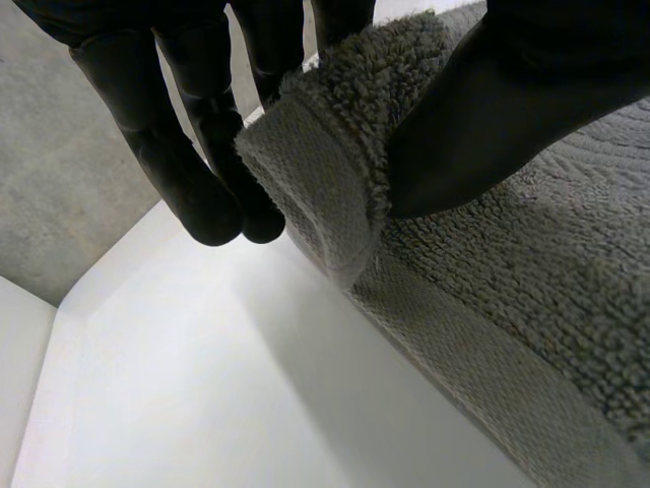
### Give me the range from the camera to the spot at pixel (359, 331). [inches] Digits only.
6.7

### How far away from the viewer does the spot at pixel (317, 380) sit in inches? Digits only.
6.6

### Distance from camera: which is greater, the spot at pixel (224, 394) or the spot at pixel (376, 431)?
spot at pixel (224, 394)

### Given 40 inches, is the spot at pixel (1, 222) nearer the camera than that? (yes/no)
Yes.

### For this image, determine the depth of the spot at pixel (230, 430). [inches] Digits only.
7.1

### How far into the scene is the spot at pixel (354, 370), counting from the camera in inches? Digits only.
6.3

